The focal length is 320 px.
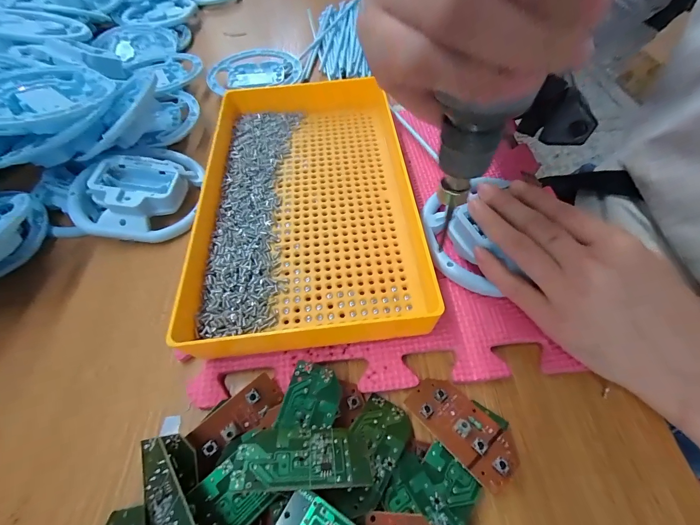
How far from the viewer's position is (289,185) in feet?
0.86

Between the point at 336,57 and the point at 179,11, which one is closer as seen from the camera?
the point at 336,57

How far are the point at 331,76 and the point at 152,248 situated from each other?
0.28 m

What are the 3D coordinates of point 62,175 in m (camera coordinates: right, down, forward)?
(-0.256, -0.078, 0.290)

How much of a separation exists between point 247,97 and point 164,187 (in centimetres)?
11.4

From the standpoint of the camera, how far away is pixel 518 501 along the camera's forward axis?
0.16 meters

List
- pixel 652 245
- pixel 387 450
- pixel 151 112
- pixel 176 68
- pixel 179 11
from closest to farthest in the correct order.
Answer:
pixel 387 450
pixel 652 245
pixel 151 112
pixel 176 68
pixel 179 11

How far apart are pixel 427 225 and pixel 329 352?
11.4 centimetres

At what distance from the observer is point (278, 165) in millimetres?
276

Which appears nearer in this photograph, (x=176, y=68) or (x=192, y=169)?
(x=192, y=169)

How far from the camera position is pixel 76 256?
0.26 m

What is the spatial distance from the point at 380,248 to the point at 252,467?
145mm

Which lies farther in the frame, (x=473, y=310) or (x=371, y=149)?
(x=371, y=149)

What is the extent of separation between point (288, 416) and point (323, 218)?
13.7cm

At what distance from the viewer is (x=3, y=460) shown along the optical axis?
18.0 cm

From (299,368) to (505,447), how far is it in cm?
11.6

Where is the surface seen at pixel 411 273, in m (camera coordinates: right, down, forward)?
(0.041, 0.007, 0.212)

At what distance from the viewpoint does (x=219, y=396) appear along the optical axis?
0.19m

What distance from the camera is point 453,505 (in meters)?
0.15

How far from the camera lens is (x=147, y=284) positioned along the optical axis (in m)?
0.24

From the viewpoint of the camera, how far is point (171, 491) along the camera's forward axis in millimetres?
140

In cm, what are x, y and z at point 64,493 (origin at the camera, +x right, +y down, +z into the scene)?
(-14.9, 12.1, 17.1)

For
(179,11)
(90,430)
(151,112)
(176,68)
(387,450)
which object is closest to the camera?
(387,450)
